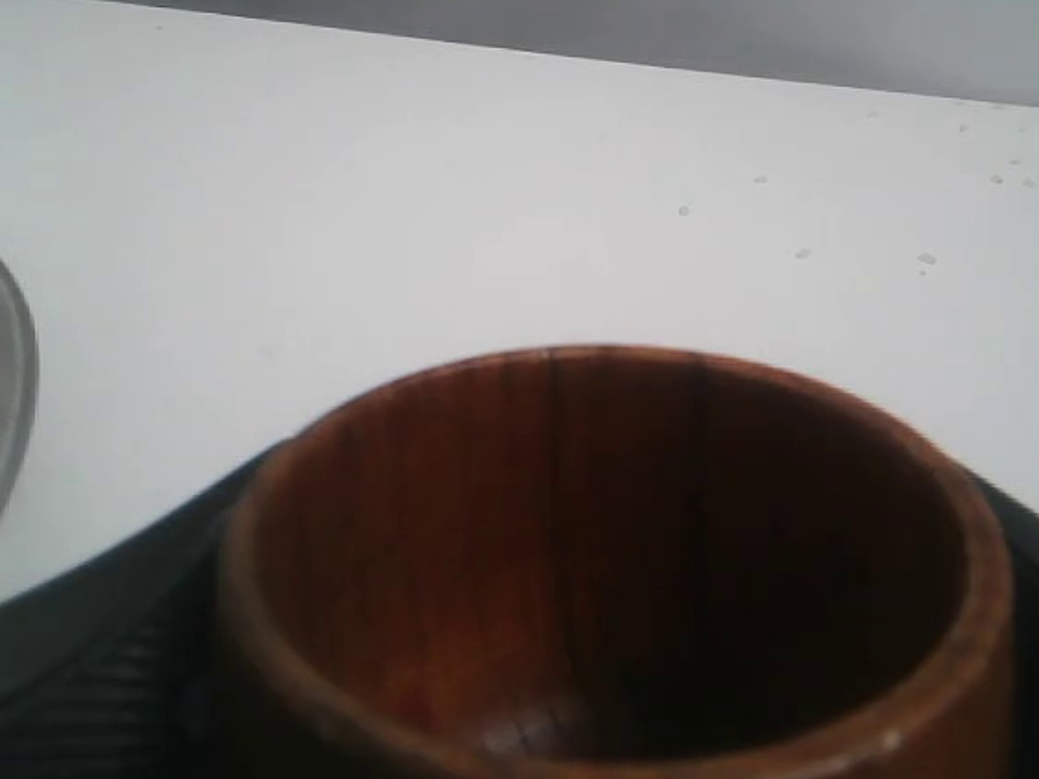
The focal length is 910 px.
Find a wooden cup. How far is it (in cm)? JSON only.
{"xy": [560, 562], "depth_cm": 11.9}
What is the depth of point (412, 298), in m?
0.243
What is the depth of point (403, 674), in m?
0.108
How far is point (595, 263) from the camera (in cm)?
26.3
